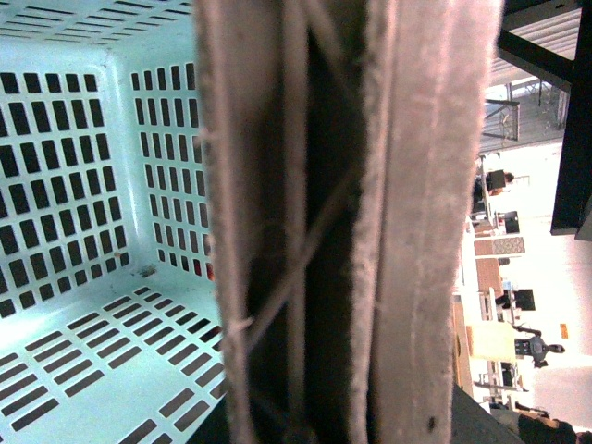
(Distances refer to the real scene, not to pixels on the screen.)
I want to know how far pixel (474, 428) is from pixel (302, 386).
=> roughly 0.027 m
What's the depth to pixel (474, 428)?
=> roughly 0.057 m
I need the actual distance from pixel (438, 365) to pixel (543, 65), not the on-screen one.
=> roughly 0.691 m
